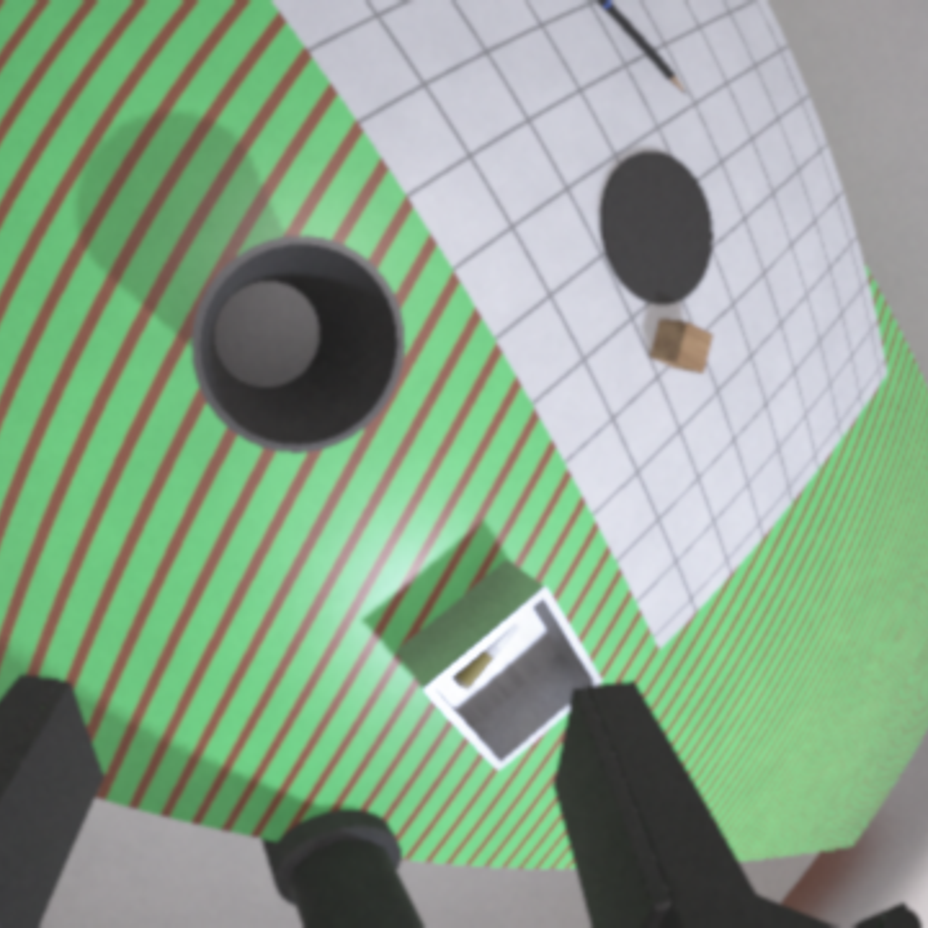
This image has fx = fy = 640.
**Question:** How far does the tray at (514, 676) sit to either side of the jaws, in cm?
**Answer:** 9.3 cm right

**Question:** Along the approach direction, how far must the gripper still advance to reach the coaster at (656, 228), in cm?
**Answer:** 30.9 cm

**Question:** Work out how much the end effector should move sideways and vertically to point at the block. In cm, please.
**Answer:** 18.5 cm right, 1.6 cm up

**Question:** How far do I shift left or right to line up with the battery, in cm?
**Answer:** 6.8 cm right

